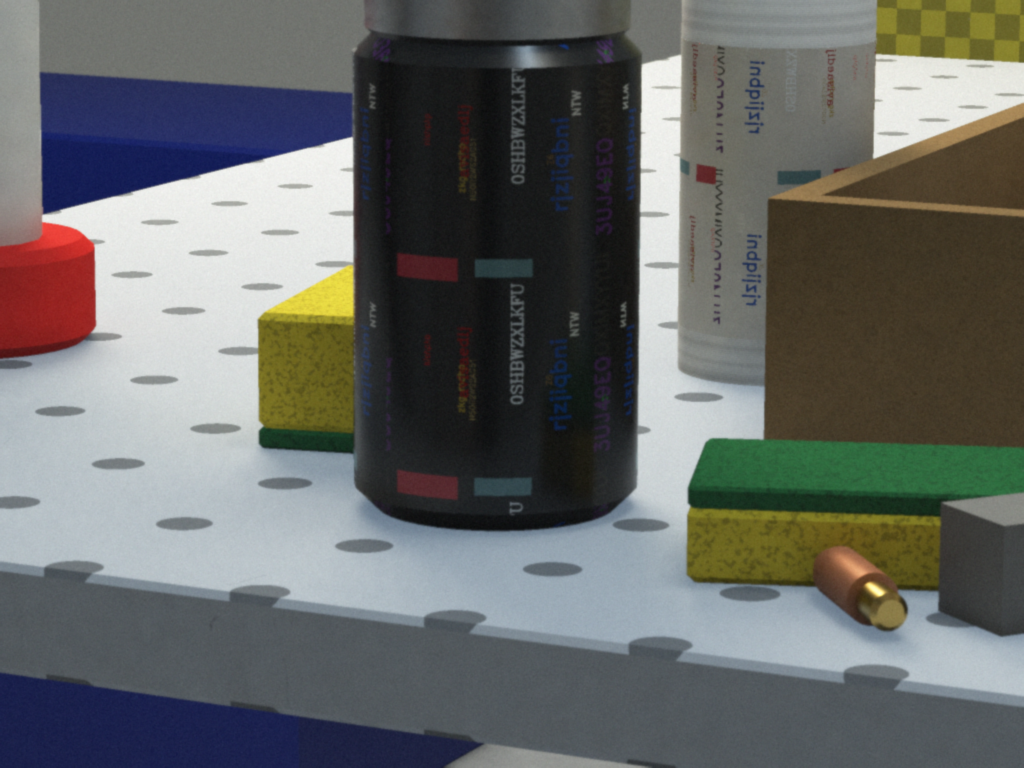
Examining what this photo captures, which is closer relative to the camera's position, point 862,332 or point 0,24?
point 862,332

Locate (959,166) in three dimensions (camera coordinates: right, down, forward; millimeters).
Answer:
(144, -70, 1261)

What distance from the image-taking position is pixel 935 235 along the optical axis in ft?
3.67

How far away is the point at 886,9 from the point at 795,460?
1155 mm

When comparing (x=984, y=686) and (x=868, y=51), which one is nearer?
(x=984, y=686)

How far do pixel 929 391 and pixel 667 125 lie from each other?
745 mm

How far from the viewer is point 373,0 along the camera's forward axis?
1043 millimetres

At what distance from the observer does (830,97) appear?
1232 millimetres

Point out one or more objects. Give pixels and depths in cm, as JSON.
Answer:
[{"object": "jar", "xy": [496, 261], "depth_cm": 103.2}]

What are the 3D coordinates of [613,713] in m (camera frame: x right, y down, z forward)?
(0.024, 0.079, 0.943)

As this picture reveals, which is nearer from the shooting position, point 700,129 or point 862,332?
point 862,332

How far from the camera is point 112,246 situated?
1509mm

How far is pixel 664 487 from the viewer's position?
3.626 ft

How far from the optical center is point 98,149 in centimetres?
283.6

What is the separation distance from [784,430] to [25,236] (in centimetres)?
29.2

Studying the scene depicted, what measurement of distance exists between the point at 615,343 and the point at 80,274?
30.2 centimetres

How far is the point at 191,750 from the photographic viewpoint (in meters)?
2.89

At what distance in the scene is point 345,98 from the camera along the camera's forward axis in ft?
10.03
